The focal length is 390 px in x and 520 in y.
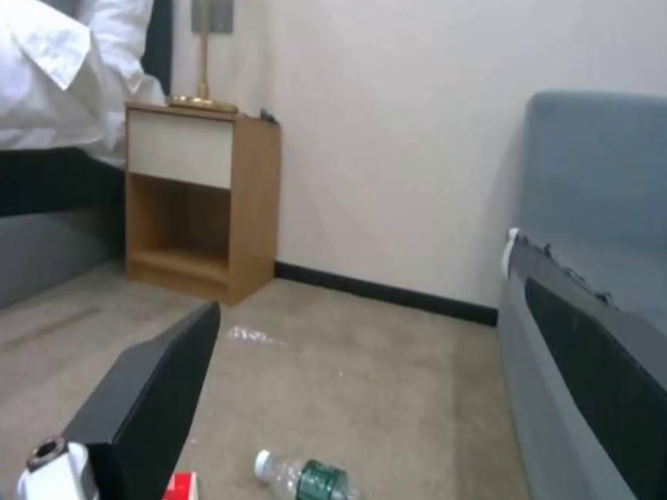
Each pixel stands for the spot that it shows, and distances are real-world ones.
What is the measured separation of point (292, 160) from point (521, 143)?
0.79 meters

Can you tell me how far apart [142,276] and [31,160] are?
39.3 centimetres

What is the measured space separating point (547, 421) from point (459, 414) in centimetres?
33.8

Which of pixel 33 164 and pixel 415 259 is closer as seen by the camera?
pixel 33 164

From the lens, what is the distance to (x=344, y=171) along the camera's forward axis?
4.545ft

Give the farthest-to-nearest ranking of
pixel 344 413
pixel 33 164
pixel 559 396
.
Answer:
pixel 33 164, pixel 344 413, pixel 559 396

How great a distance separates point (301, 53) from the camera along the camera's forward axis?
4.530 feet

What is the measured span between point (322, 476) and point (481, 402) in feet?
1.65

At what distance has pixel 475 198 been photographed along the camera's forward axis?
4.152 ft

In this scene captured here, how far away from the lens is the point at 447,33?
123.0cm

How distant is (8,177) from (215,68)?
0.73 meters

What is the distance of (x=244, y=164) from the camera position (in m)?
1.19

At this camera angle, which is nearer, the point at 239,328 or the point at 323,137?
the point at 239,328

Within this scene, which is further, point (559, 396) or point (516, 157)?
point (516, 157)

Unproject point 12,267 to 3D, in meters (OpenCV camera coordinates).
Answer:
(-0.848, 0.035, 1.026)

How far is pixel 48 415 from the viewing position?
0.68 m

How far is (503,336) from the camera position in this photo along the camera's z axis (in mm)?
993

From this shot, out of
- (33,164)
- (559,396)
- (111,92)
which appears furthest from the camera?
(111,92)

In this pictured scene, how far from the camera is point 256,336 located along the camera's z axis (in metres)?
1.05

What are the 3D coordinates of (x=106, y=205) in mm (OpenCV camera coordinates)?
(-794, -118, 1359)

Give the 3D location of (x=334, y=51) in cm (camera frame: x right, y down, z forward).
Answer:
(0.5, -51.9, 134.5)

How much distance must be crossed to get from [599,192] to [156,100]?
1475 mm

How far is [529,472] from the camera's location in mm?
605
